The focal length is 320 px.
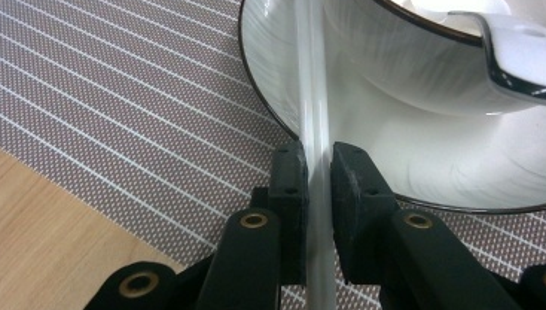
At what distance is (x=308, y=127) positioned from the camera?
102 millimetres

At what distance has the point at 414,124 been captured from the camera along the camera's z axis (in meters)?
0.144

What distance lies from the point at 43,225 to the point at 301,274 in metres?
0.121

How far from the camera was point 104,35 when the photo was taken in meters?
0.192

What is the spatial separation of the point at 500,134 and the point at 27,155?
0.715ft

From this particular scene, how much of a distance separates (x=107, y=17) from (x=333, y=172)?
0.592ft

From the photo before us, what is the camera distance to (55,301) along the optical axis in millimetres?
126

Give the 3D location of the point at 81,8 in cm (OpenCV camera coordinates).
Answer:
(-11.8, -9.0, 20.4)

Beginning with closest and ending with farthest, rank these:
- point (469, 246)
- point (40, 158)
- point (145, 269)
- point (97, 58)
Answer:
point (145, 269) → point (469, 246) → point (40, 158) → point (97, 58)

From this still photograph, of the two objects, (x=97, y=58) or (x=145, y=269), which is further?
(x=97, y=58)

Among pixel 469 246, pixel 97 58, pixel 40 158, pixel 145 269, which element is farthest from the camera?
pixel 97 58

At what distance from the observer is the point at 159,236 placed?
0.135 metres

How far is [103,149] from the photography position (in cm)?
15.6

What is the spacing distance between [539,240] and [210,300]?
0.140 meters

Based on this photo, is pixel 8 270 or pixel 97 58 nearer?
pixel 8 270

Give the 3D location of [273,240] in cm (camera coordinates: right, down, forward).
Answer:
(0.0, 1.7, 6.5)

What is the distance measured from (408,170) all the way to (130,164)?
12.3cm

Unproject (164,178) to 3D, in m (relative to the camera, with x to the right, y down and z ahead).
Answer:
(-0.049, 0.010, 0.147)

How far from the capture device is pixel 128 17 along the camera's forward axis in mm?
198

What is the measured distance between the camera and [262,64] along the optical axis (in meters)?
0.140

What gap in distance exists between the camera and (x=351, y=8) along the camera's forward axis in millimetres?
99

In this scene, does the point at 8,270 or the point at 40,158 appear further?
the point at 40,158

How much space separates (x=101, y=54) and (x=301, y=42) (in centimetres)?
12.3
